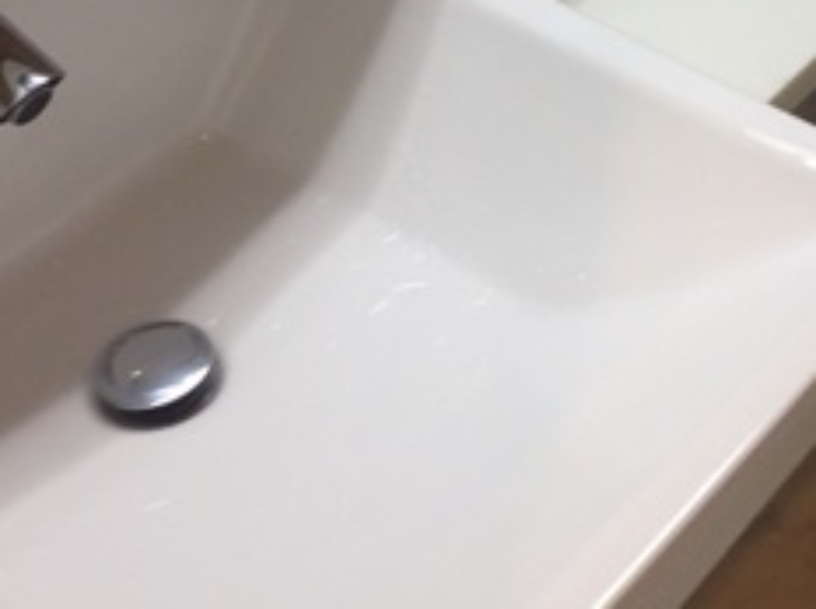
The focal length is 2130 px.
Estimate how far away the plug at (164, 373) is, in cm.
111.1
